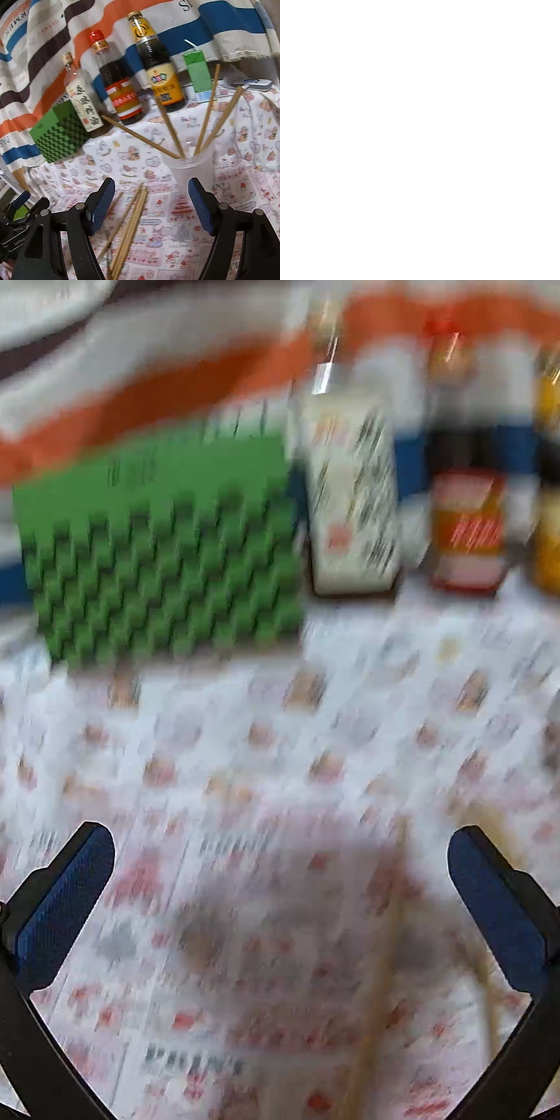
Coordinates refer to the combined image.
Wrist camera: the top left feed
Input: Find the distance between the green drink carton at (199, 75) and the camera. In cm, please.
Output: Roughly 21.5 cm from the viewpoint.
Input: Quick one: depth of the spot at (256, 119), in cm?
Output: Approximately 19.6 cm.
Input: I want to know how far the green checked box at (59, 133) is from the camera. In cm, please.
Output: Approximately 29.8 cm.
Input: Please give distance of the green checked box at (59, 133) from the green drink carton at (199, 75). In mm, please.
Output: I'd say 350 mm.
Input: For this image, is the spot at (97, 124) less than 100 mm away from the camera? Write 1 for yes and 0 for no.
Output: 0
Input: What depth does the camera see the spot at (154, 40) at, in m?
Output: Roughly 0.206 m.
